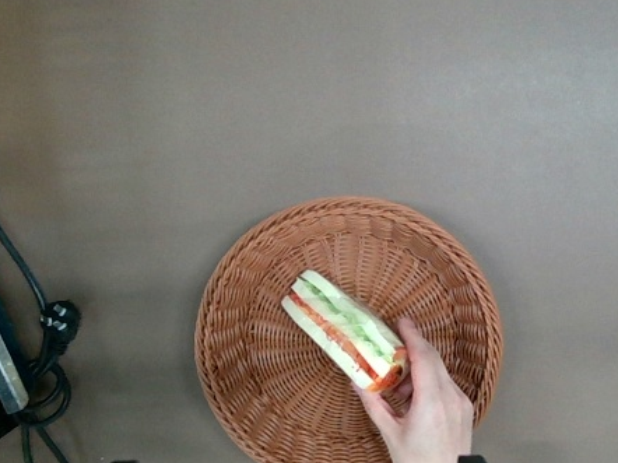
[request] Not the length, the width: how wide is the sandwich?
[reply] Close to 51 mm.
[request] Point to the basket.
[reply] [267, 390]
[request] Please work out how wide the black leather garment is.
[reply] I can't spot any black leather garment.
